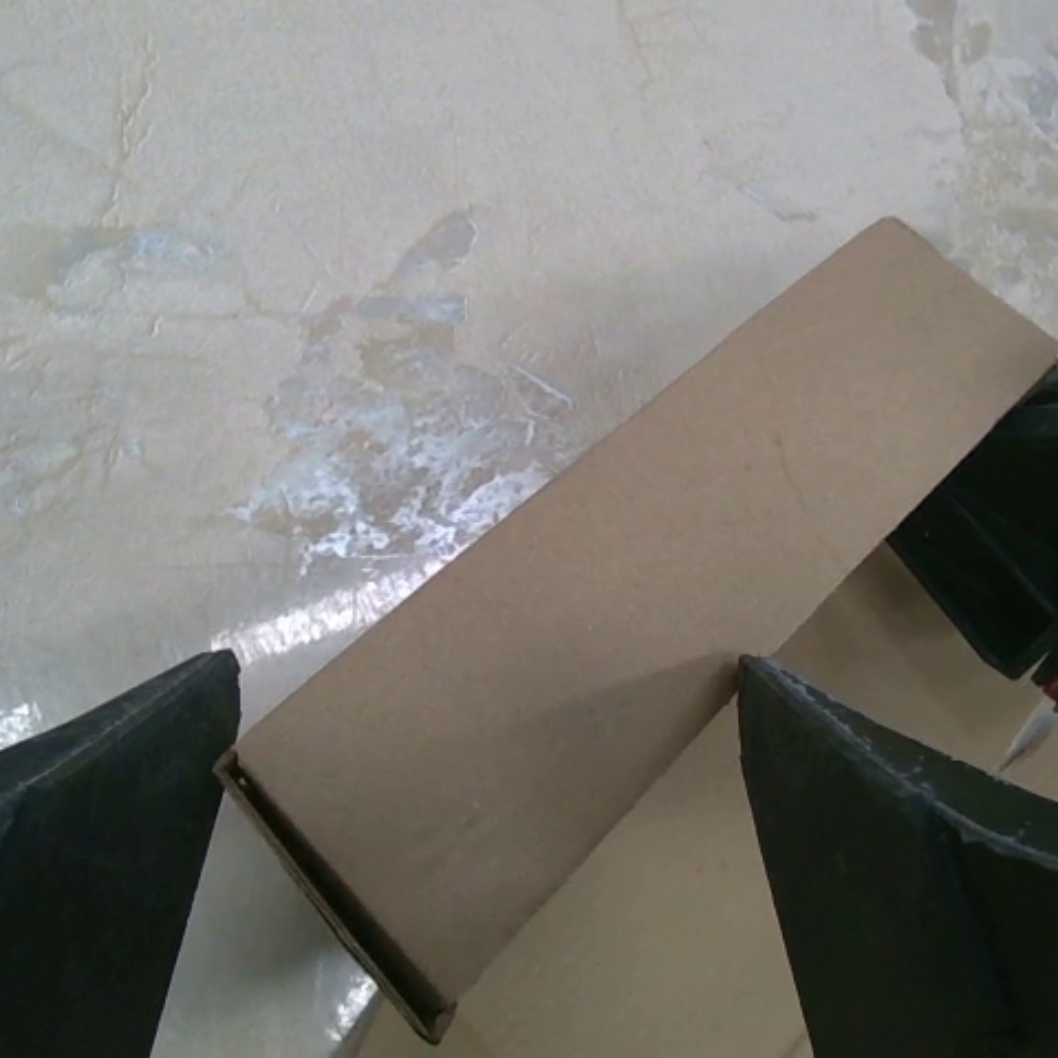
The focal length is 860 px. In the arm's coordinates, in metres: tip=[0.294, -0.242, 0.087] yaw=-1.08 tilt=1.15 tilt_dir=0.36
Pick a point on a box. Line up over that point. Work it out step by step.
Box: at (437, 781)
Going straight down, the gripper lands at: (484, 677)
Gap right in the picture ≈ -0.010 m
Gap up in the picture ≈ -0.017 m
Picture right, in the arm's axes = (cos(yaw), sin(yaw)) = (cos(-1.08), sin(-1.08)) = (0.471, -0.882)
Picture up, in the arm's axes = (-sin(yaw), cos(yaw)) = (0.882, 0.471)
Move = gap right × picture right + gap up × picture up = -0.010 × (0.471, -0.882) + (-0.017) × (0.882, 0.471) = (-0.020, 0.001) m
Target = tip + move = (0.294, -0.242) + (-0.020, 0.001) = (0.274, -0.241) m
Length of the move = √((-0.020)² + 0.001²) = 0.02002 m
Lined up before moving (within 0.02 m)? 0.02002 ≥ 0.02, so no
